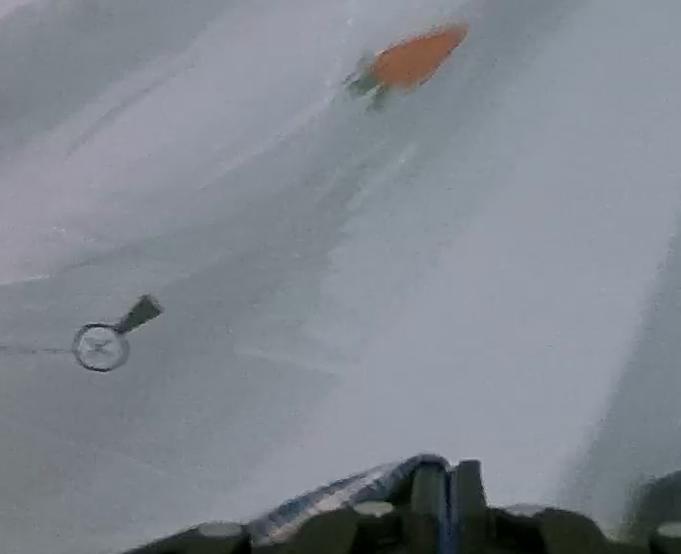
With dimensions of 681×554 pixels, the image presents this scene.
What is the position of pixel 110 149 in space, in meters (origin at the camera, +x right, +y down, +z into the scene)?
(-0.108, -0.059, 0.318)

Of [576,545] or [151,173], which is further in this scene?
[151,173]

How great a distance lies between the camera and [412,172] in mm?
360

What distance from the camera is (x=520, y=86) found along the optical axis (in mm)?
366

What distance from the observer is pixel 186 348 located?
351 mm

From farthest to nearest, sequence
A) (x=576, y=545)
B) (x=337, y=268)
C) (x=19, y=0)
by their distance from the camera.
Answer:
(x=337, y=268)
(x=19, y=0)
(x=576, y=545)

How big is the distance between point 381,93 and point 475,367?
0.154m

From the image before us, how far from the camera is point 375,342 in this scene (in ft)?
1.218

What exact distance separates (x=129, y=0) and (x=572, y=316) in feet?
0.946

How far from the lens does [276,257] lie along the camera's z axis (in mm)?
352

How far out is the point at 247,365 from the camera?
14.17 inches

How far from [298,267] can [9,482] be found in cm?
19.1

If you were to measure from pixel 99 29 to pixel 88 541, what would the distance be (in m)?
0.259

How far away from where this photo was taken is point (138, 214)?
0.327 m

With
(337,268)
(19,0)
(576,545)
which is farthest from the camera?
(337,268)

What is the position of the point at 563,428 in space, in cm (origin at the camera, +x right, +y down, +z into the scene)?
(13.0, 9.0, 40.2)

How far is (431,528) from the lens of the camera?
99mm

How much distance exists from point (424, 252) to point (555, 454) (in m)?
0.149

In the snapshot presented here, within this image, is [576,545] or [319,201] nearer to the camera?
[576,545]

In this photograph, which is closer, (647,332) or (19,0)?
(19,0)

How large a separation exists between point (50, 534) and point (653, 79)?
431 mm

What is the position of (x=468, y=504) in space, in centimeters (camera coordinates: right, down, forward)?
(1.9, 3.5, 10.6)

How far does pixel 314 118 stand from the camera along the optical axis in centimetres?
33.7
